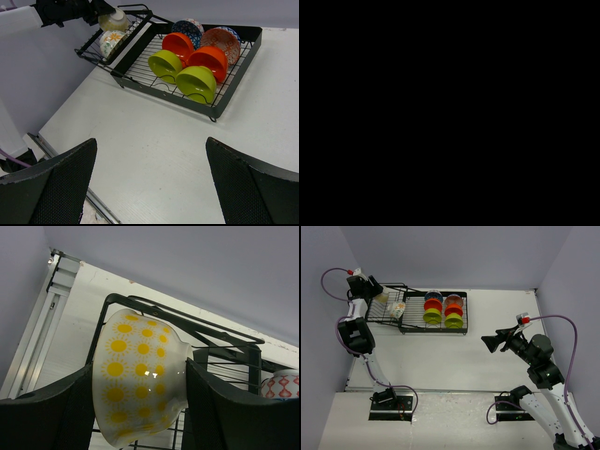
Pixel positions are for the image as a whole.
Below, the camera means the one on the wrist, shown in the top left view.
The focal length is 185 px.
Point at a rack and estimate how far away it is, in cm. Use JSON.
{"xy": [163, 94], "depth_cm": 51.2}
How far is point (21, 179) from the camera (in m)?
0.07
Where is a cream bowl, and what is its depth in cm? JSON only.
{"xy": [116, 20], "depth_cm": 65.2}
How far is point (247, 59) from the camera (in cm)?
45.9
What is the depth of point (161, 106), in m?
0.56
